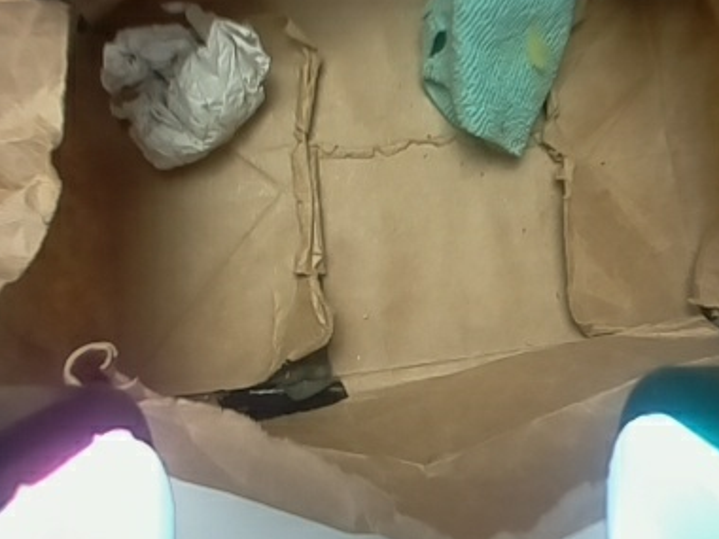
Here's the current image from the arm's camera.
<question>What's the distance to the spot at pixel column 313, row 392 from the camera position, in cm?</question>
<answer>Roughly 24.8cm from the viewpoint.</answer>
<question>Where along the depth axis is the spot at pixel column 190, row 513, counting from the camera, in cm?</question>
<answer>25.2cm or so.</answer>
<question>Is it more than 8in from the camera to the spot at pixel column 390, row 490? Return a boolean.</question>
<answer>false</answer>
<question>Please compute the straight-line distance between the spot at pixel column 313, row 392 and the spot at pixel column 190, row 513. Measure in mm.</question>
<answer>~69mm</answer>
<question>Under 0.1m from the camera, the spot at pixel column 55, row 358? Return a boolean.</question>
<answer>false</answer>
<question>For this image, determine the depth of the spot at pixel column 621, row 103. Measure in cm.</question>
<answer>It's roughly 25.5cm from the lens.</answer>
